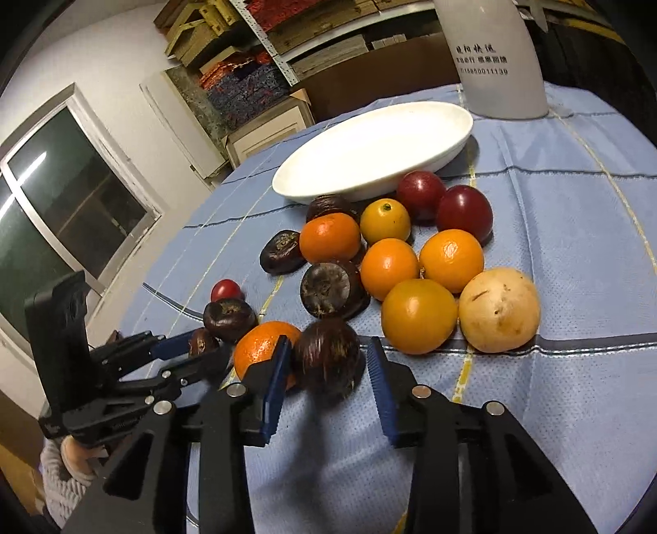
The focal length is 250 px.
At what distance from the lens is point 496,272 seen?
0.324 feet

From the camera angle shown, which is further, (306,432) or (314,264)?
(314,264)

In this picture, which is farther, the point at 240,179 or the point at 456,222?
the point at 240,179

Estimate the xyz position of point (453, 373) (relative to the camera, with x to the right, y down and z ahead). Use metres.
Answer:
(0.061, 0.046, 0.108)

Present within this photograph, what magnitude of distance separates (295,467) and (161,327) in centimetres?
28.7

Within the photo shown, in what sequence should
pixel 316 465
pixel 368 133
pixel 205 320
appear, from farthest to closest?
1. pixel 368 133
2. pixel 205 320
3. pixel 316 465

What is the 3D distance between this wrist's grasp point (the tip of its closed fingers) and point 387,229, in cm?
8.6

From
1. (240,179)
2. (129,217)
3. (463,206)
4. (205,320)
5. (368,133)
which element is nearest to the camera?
(463,206)

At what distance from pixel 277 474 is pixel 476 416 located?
0.112 meters

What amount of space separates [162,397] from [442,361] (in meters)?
0.169

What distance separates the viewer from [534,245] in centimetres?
12.4

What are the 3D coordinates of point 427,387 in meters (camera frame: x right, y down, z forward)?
(0.034, 0.038, 0.078)

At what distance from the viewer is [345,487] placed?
0.093 m

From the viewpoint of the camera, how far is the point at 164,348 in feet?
0.598

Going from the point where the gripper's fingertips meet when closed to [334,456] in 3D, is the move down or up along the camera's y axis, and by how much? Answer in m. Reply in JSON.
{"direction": "down", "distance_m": 0.054}

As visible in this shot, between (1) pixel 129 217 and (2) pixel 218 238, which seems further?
(1) pixel 129 217

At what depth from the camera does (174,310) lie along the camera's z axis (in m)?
0.300

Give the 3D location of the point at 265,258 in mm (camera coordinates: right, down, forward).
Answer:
(-58, -19, 221)

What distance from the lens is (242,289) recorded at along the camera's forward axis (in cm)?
24.4

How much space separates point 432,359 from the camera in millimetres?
119

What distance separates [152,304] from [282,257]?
12.42 inches

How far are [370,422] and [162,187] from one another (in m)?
1.514

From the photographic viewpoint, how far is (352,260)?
19.0cm

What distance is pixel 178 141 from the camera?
1.130 metres

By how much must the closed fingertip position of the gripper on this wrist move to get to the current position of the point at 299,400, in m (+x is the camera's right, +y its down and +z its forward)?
(-0.020, 0.036, 0.010)

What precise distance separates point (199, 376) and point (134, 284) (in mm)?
1329

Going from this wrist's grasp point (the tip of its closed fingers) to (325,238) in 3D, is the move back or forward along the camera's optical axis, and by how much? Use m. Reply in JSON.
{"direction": "forward", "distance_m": 0.042}
